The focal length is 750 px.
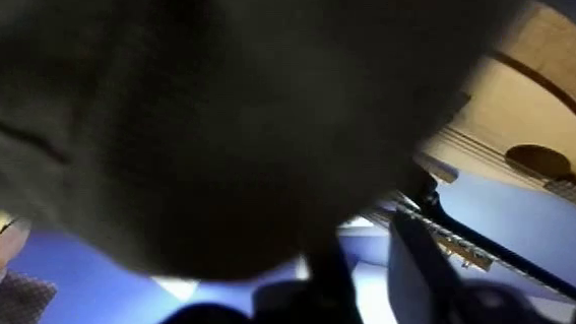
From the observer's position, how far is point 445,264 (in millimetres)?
145

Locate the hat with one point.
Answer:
(124, 49)

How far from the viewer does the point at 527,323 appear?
124 mm

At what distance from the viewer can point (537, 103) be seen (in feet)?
1.991

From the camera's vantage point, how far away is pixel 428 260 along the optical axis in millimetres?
147

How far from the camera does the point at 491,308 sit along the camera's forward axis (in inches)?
5.00

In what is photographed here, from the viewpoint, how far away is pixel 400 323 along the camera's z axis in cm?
16.0

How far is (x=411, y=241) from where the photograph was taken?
6.14 inches
